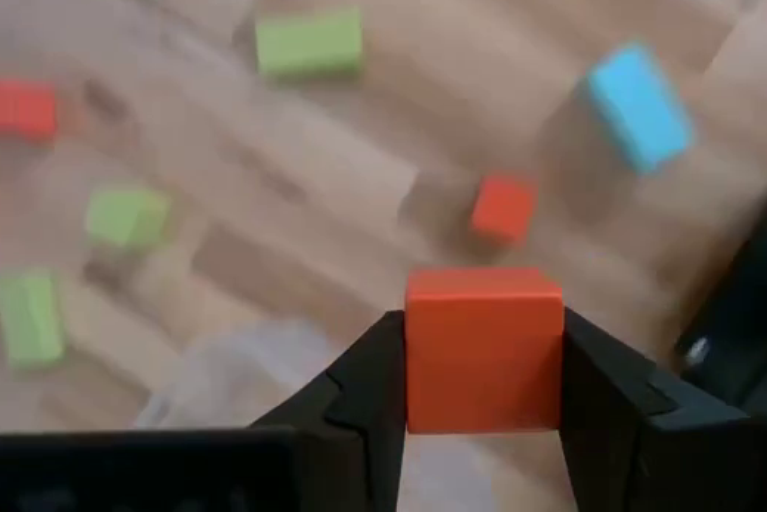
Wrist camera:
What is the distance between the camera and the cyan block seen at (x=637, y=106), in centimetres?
25.2cm

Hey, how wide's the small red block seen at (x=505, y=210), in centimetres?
3.2cm

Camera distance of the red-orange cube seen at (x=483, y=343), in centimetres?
9.1cm

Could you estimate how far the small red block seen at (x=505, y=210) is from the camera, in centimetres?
26.4cm

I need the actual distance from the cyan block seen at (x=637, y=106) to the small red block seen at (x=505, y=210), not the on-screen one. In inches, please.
3.5in

